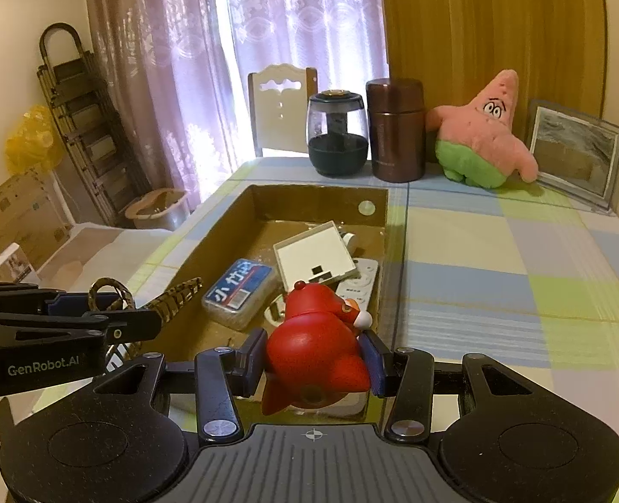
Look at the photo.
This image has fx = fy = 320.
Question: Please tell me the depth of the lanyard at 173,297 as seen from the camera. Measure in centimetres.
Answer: 19.5 centimetres

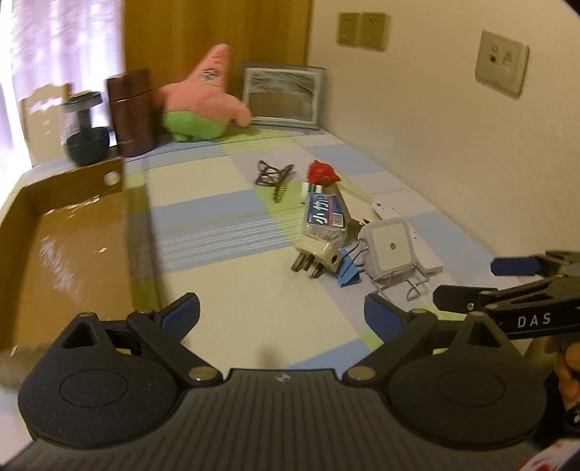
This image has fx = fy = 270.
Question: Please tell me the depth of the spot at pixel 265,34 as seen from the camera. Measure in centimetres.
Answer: 58.8 centimetres

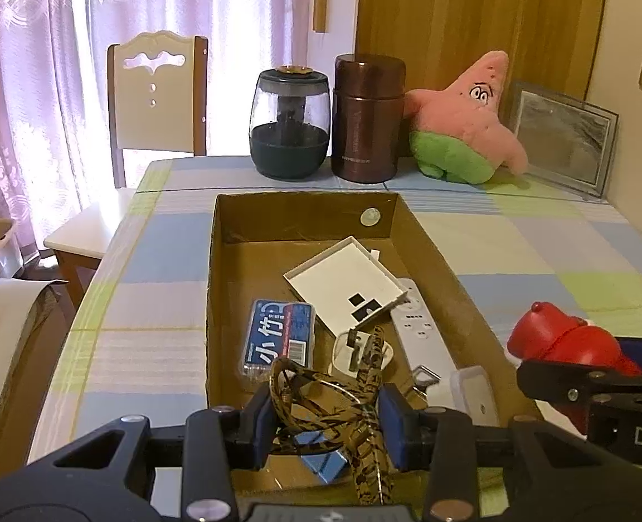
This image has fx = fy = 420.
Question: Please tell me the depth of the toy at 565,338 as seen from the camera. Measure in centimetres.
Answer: 17.1 centimetres

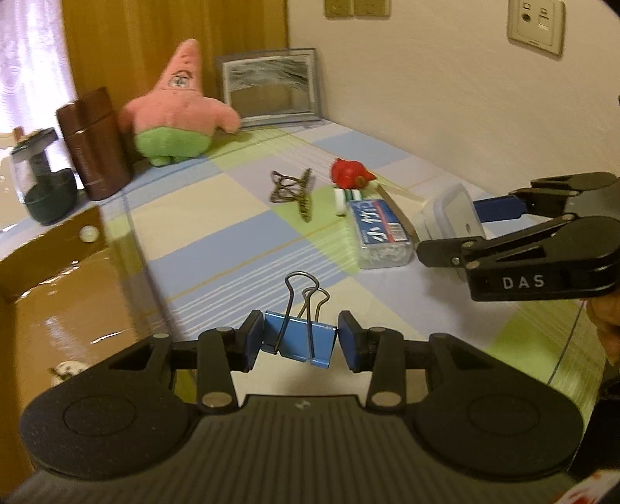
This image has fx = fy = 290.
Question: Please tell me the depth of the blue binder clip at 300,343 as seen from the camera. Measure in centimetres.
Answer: 13.4 centimetres

